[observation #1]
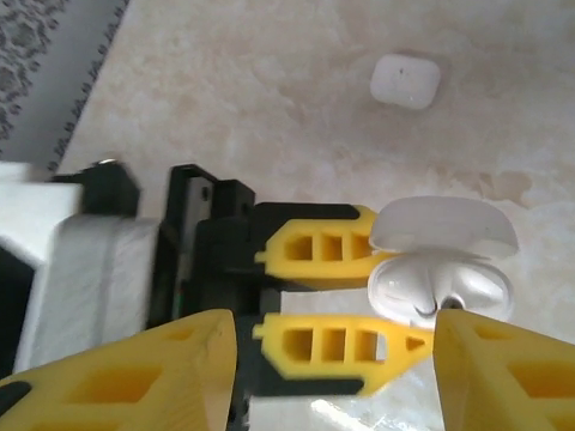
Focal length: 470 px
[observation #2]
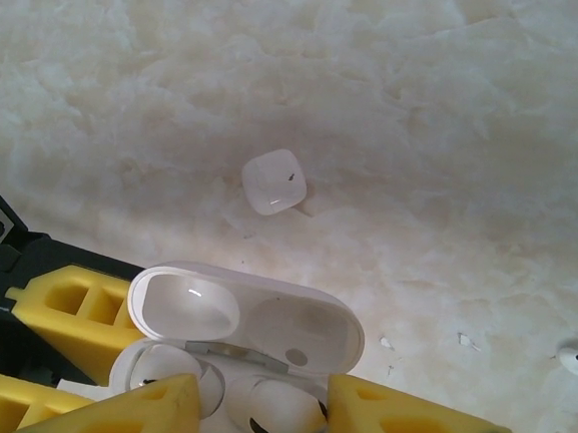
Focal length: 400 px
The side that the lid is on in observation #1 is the right.
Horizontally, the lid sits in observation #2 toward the left.
